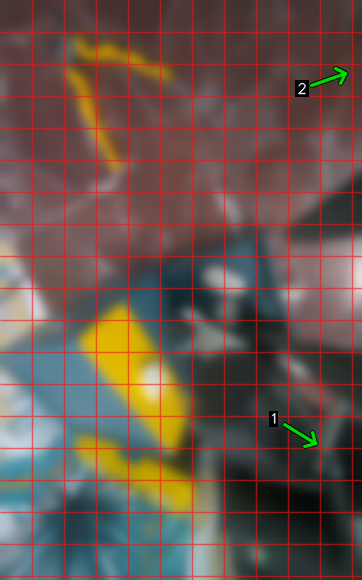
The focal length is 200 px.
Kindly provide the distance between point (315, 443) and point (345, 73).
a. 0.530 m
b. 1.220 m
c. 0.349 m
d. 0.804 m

c

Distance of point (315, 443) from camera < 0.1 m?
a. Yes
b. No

b

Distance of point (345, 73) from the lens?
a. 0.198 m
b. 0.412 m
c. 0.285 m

a

